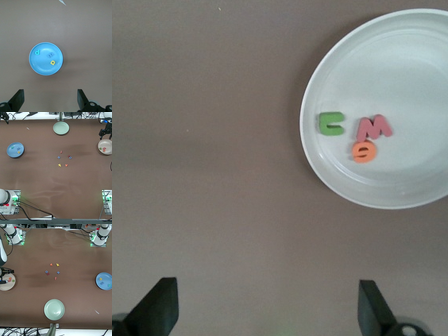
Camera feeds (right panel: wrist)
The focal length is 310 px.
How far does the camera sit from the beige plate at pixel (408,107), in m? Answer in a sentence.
Relative to the camera, the beige plate at pixel (408,107) sits at a depth of 0.305 meters.

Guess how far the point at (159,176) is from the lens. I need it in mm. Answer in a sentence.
The camera is separated from the point at (159,176) by 377 millimeters.

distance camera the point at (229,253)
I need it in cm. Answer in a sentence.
From where the picture was taken, the point at (229,253) is about 42.6 centimeters away.

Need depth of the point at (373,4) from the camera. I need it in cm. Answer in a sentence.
The estimated depth of the point at (373,4) from the camera is 27.1 centimeters.

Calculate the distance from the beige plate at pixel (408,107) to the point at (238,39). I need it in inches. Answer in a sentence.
The direct distance between the beige plate at pixel (408,107) and the point at (238,39) works out to 7.1 inches.

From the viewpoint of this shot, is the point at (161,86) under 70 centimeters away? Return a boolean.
True

